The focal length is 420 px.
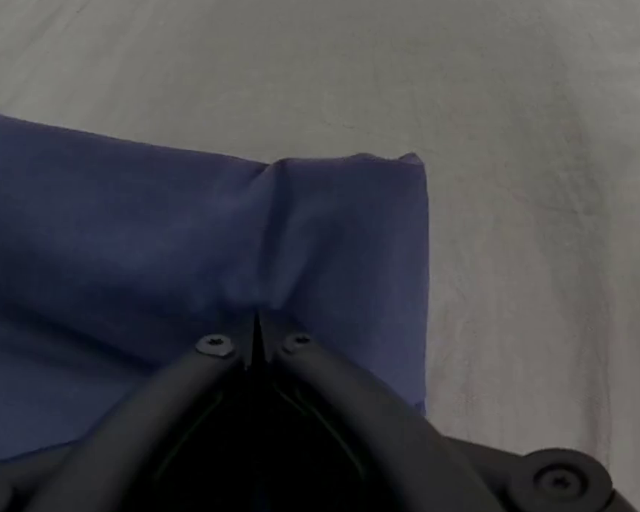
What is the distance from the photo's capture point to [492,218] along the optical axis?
0.522ft

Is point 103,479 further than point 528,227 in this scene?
No

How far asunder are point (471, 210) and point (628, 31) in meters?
0.220

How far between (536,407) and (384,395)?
79 millimetres

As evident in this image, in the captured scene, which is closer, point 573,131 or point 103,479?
point 103,479

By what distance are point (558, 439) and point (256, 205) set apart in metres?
0.124

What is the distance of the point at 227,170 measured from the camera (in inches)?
5.09

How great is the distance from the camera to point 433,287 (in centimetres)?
14.6

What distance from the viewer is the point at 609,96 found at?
193 mm

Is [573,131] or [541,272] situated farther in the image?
[573,131]

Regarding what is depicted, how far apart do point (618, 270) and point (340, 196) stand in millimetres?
118

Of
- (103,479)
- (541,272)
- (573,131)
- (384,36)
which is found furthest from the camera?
(384,36)

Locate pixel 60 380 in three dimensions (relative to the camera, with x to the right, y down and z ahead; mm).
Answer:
(-82, 47, 121)

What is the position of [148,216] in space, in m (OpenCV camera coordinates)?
(-0.052, -0.010, 0.122)

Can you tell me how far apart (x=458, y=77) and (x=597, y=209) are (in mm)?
97

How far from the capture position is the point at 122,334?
12.7 cm

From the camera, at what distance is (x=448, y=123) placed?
0.183 metres

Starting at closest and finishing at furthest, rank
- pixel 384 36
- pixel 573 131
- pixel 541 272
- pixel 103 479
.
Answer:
1. pixel 103 479
2. pixel 541 272
3. pixel 573 131
4. pixel 384 36

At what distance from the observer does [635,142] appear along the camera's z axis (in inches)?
6.98

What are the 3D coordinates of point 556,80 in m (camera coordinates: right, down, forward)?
(0.136, -0.087, 0.199)

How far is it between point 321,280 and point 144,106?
0.135 m

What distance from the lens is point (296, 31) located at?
21.7 cm

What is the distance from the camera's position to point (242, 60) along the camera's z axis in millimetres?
204
